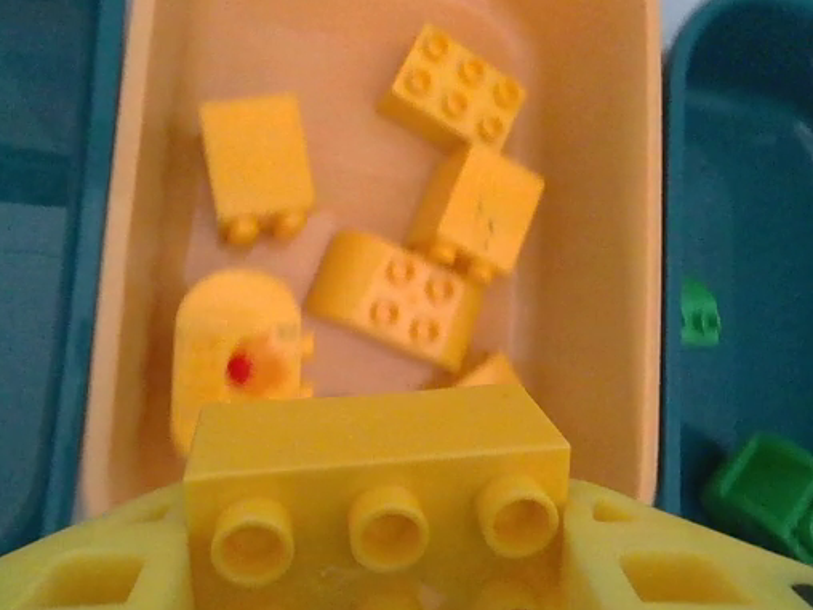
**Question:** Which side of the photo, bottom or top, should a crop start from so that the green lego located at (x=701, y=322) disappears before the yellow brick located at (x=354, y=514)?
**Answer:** Top

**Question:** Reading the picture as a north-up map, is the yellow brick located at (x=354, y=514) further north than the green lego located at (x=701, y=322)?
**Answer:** No

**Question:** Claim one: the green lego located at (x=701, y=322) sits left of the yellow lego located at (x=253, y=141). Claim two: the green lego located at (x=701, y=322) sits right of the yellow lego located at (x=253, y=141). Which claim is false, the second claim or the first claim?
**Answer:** The first claim

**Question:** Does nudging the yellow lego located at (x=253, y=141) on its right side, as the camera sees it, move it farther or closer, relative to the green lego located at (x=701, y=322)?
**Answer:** Farther

